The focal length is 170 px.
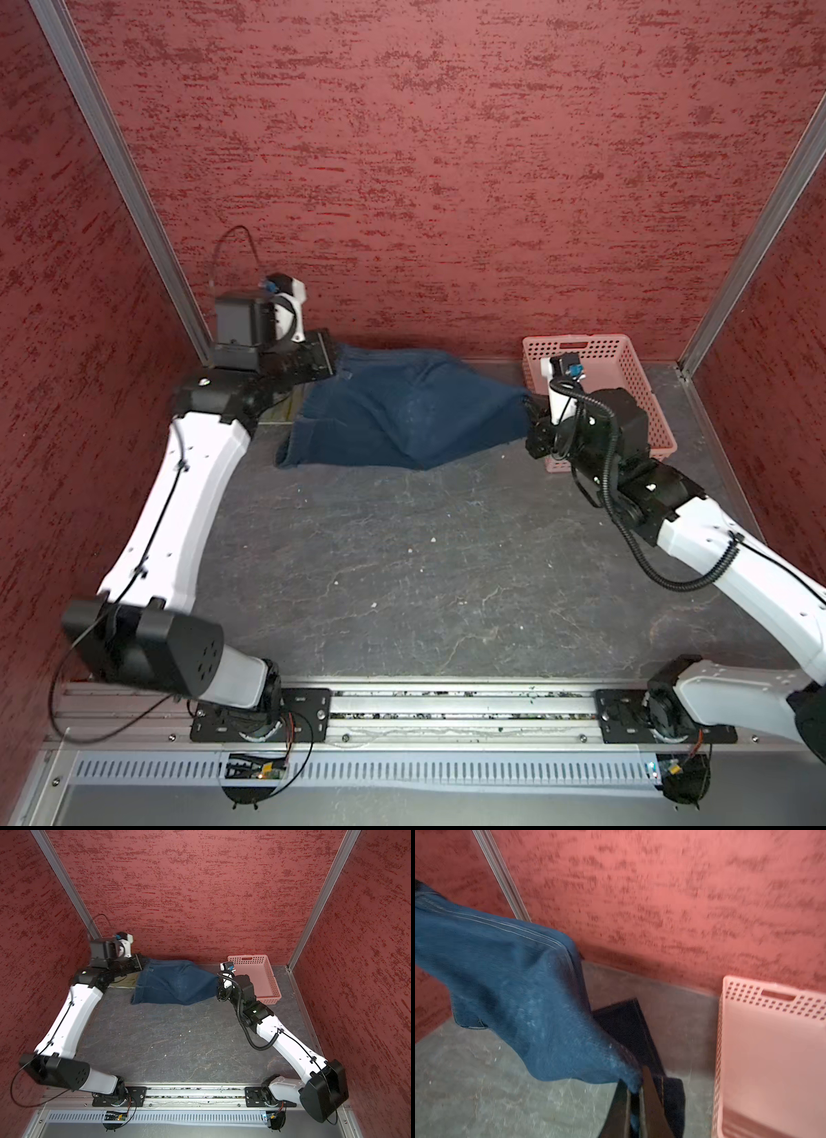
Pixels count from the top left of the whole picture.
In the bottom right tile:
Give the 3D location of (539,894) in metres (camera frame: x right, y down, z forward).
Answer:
(-0.282, -0.295, 0.625)

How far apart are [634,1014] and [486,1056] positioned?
384 mm

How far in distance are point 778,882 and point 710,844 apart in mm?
141

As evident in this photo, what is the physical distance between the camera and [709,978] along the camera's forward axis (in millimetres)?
495

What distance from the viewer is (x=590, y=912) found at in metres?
0.560

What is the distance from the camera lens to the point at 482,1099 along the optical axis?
39.3 centimetres

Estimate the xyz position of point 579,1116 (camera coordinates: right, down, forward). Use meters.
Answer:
(-0.077, 0.240, 0.347)

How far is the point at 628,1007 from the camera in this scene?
0.506 metres

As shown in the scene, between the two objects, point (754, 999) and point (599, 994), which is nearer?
point (754, 999)

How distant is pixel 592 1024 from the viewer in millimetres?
116

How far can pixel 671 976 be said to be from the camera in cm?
56.2

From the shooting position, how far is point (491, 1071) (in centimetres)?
43.3

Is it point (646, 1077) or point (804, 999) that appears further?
point (804, 999)

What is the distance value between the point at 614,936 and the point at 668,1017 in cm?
29.8

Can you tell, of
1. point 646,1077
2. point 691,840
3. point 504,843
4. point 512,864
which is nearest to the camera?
point 646,1077

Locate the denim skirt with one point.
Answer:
(507, 979)

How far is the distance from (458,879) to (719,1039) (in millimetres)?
826

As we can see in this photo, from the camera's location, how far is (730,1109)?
31.7cm
